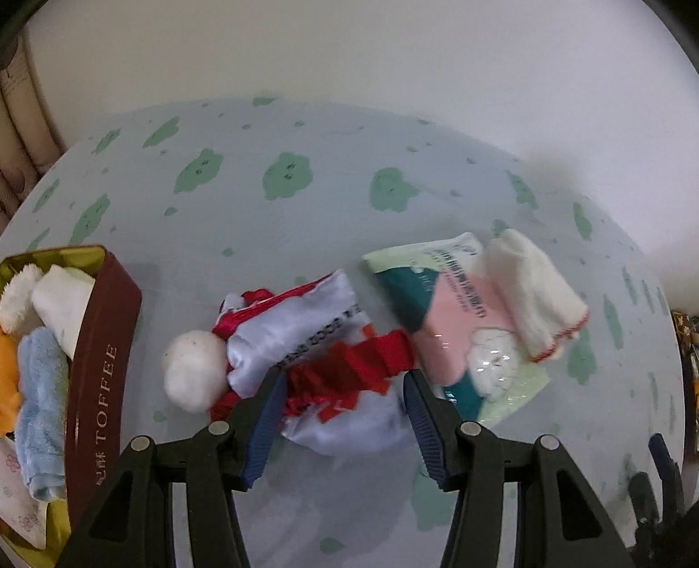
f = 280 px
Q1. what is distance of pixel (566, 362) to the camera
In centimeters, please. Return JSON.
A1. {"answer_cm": 17.8}

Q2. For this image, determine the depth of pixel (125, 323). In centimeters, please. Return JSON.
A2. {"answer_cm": 13.6}

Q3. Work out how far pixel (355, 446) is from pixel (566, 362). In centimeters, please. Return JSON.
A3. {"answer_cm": 19.4}

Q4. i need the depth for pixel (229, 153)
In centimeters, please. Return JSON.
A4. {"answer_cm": 24.6}

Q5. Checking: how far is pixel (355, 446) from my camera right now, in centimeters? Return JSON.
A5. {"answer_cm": 11.3}

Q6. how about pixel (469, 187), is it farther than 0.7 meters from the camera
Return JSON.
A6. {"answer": false}

